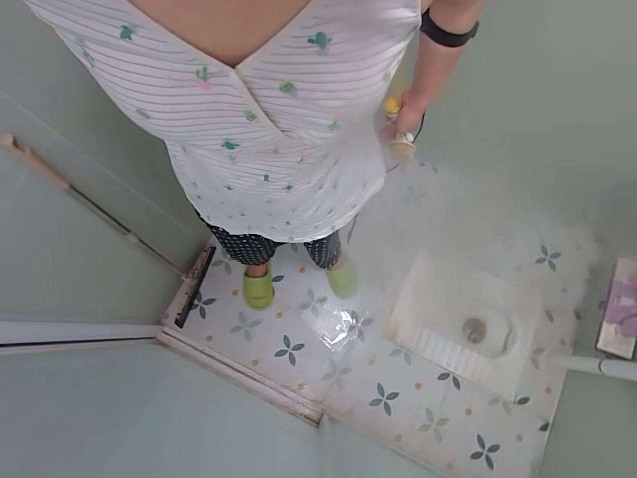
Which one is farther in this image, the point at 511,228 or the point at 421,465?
the point at 511,228

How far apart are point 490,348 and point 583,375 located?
0.305 metres

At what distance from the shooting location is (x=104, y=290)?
96.5 cm

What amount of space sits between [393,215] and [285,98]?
1206 millimetres

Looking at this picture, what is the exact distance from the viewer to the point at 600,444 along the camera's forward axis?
3.224ft

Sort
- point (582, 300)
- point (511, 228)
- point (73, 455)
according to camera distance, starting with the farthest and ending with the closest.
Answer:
point (511, 228) > point (582, 300) > point (73, 455)

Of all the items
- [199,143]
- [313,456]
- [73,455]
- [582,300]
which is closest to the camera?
[199,143]

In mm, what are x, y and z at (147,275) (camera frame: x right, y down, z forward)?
(-600, 131, 1141)

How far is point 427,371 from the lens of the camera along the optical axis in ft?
4.033

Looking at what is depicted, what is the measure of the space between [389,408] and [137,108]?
1258 millimetres

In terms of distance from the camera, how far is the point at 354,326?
1.271 metres

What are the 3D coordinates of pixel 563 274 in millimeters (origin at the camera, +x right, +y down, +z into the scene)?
(1027, 150, 1321)

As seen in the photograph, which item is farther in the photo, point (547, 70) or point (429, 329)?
point (547, 70)

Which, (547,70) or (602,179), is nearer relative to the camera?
(602,179)

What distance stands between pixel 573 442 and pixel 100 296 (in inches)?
62.54

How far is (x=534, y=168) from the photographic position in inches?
59.33

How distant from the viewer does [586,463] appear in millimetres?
989

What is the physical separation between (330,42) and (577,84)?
1.700 metres

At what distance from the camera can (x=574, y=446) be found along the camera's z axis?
1.039 metres

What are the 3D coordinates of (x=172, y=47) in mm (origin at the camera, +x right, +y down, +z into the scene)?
(-99, -130, 225)

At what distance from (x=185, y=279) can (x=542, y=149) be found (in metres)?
1.679

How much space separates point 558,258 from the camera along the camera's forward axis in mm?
1345

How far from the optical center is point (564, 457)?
1047mm
